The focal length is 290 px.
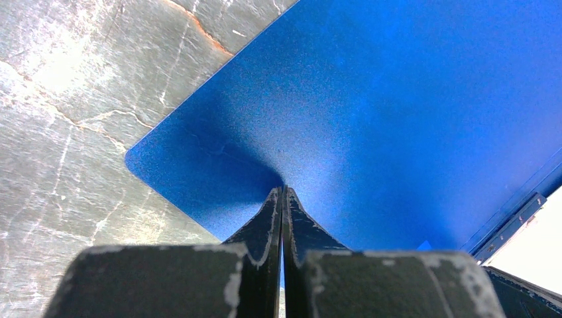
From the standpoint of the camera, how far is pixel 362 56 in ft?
0.469

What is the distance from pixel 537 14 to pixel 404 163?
126 mm

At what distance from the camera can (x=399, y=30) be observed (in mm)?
146

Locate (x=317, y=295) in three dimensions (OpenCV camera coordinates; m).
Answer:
(0.003, 0.014, 0.030)

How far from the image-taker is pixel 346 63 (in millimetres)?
141

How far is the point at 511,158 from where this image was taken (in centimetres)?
22.4

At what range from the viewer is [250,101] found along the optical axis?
0.130 m

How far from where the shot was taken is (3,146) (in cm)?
10.2

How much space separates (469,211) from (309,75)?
183 millimetres

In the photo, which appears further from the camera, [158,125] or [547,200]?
[547,200]

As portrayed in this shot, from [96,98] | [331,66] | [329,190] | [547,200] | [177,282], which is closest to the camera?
[177,282]

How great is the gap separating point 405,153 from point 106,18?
0.165m

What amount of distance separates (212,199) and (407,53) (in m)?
0.127

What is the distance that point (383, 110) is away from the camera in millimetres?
160

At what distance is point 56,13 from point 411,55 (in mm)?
156

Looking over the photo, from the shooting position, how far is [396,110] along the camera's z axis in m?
0.164

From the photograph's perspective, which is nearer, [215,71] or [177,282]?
[177,282]

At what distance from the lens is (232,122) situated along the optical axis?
13.0cm

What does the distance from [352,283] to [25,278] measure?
0.152 meters

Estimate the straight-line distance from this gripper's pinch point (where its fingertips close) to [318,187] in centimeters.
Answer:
2.4

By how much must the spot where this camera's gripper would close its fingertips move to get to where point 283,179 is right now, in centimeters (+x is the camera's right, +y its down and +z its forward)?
(0.1, -0.8, 0.2)

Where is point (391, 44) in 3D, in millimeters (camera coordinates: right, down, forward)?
(54, -60, 147)

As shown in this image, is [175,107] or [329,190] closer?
[175,107]

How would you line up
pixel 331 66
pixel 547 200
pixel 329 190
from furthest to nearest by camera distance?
pixel 547 200 > pixel 329 190 > pixel 331 66

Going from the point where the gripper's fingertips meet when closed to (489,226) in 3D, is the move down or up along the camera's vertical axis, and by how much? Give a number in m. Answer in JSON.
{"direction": "down", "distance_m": 0.040}

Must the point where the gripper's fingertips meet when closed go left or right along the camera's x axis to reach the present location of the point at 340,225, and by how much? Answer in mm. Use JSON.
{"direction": "right", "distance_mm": 37}

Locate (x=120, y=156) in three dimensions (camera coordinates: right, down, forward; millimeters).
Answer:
(-68, -1, 117)
